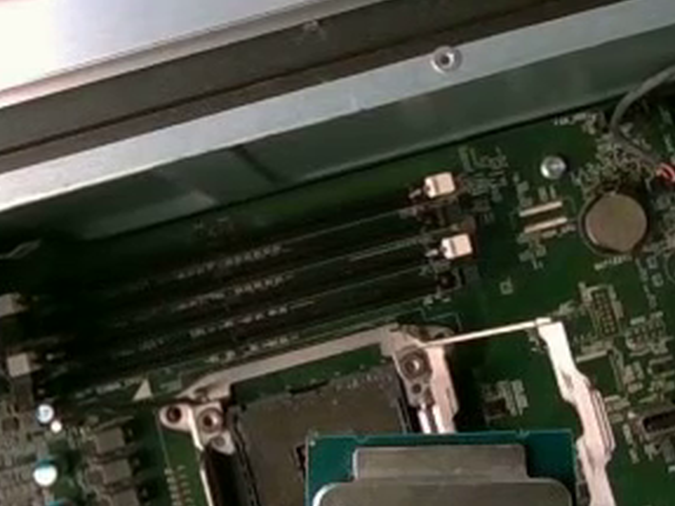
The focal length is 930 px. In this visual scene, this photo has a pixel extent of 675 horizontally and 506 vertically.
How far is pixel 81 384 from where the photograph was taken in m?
0.323

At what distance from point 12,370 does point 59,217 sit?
0.054 metres

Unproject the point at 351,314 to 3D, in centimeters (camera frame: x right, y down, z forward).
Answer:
(0.5, 2.0, 31.6)

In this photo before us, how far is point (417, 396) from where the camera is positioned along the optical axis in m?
0.310

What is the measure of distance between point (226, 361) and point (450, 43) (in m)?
0.178

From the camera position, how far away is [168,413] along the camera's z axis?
321mm

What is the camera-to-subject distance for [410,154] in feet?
1.031

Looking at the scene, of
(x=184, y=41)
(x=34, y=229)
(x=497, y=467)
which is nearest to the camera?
(x=497, y=467)

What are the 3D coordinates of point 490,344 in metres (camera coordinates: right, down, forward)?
(0.052, 0.031, 0.314)

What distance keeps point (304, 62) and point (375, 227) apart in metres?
0.146

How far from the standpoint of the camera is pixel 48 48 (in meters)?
0.334

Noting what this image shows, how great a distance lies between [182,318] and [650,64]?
17.3cm

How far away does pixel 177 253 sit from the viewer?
0.323 metres

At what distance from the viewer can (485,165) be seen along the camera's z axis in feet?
1.038

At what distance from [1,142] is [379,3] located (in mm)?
78

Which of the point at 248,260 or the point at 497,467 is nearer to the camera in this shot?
the point at 497,467

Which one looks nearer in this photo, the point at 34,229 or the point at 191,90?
the point at 191,90

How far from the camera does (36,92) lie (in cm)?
33.6

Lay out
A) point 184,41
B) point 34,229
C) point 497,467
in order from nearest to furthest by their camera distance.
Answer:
point 497,467, point 34,229, point 184,41

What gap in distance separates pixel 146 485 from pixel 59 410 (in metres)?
0.039

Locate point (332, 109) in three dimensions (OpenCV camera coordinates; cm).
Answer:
(-0.1, -2.7, 17.4)

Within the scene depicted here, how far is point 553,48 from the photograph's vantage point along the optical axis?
169mm

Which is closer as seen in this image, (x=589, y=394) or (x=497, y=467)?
(x=497, y=467)
